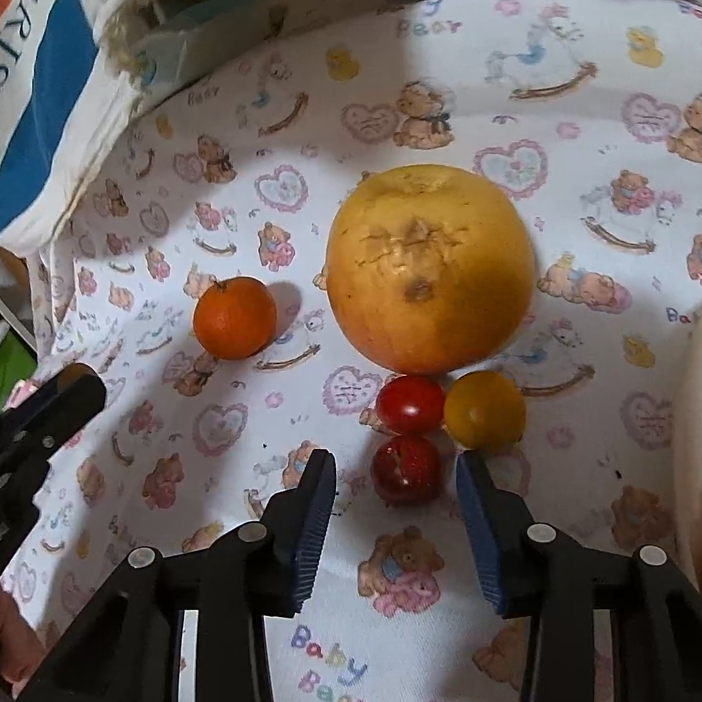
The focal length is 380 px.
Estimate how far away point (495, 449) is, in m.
0.130
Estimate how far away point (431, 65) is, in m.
0.128
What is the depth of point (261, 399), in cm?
18.6
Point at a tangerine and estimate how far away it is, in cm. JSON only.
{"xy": [237, 310], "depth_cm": 18.8}
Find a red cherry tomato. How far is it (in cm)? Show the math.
Position in the image: (406, 464)
Opposite edges: (403, 435), (408, 504)
Size in the image = √((408 − 403)² + (504 − 435)²) = 69 px
Physical size ≈ 2.5 cm
Depth = focal length × physical size / size in the image = 380 × 2.5 / 69 = 13.8 cm
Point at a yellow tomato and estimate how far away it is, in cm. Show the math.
Position in the image: (482, 408)
Opposite edges: (444, 410), (525, 410)
Size in the image = 525 − 444 = 81 px
Physical size ≈ 2.9 cm
Depth = focal length × physical size / size in the image = 380 × 2.9 / 81 = 13.6 cm
